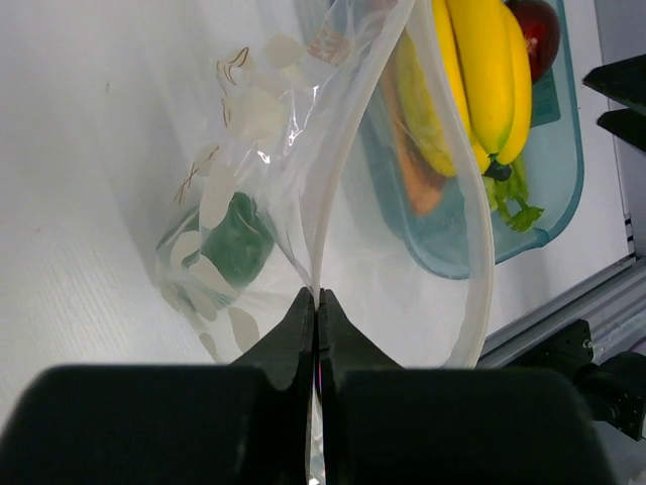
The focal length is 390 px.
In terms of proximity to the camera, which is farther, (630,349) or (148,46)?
(630,349)

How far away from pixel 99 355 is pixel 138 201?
0.14 metres

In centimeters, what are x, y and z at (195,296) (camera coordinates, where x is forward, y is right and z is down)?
(34.4, -11.3, 4.4)

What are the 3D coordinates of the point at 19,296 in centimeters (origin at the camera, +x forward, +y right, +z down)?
(31.3, -24.6, 4.1)

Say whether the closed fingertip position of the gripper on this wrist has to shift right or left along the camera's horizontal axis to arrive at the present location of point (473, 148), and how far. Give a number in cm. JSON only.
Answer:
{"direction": "right", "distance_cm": 13.3}

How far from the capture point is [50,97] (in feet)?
1.02

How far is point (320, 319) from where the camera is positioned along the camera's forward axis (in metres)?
0.11

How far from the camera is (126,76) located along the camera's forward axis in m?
0.33

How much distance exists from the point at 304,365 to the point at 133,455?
0.05 m

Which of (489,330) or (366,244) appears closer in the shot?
(366,244)

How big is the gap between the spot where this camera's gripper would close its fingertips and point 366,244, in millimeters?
289

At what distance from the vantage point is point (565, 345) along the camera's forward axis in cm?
56.5

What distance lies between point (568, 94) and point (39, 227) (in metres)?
0.53

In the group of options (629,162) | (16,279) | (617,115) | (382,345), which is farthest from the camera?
(629,162)

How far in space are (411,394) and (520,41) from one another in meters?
0.38

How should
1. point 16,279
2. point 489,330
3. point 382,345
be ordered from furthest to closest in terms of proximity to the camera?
point 489,330
point 382,345
point 16,279

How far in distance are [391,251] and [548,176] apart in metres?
0.21

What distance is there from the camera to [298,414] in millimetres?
46

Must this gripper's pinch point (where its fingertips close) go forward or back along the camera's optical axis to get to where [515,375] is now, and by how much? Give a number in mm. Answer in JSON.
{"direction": "back", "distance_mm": 116}

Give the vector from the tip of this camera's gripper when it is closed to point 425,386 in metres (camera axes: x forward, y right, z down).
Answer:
(-0.117, 0.010, -0.008)

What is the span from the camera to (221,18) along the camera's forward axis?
35.6 centimetres

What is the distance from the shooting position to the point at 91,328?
33.5 cm

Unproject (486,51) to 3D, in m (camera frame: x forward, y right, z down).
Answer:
(0.300, 0.124, -0.150)

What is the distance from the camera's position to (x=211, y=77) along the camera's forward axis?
0.36m

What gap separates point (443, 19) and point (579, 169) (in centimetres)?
25.0

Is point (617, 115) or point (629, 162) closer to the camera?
point (617, 115)

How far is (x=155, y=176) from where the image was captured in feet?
1.13
